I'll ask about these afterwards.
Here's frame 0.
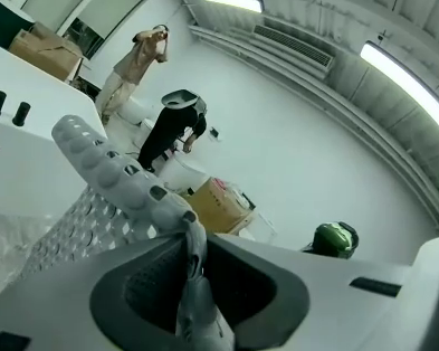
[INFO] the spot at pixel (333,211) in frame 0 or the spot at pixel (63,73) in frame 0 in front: The spot at pixel (63,73) in frame 0.
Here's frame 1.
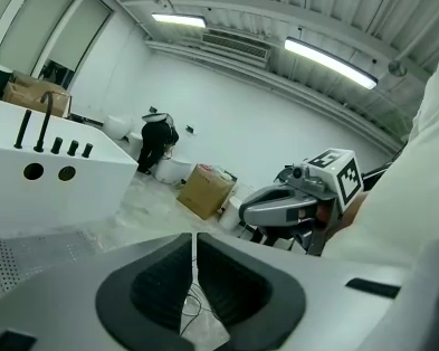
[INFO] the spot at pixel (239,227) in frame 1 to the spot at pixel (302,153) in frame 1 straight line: 1.68 meters.
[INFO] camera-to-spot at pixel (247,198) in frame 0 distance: 2.53 meters.
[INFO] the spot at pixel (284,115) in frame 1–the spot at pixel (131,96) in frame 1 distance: 3.72 meters.
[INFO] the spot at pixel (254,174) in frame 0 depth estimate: 2.61 meters.
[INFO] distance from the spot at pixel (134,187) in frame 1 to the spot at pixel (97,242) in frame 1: 1.14 meters.
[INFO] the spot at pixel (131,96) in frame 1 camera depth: 3.71 meters.
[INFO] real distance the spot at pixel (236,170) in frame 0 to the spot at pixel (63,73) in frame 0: 2.66 meters.
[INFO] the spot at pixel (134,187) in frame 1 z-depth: 2.05 meters.
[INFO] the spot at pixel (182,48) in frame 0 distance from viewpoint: 3.22 meters.
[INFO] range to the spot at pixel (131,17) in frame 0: 2.05 meters.
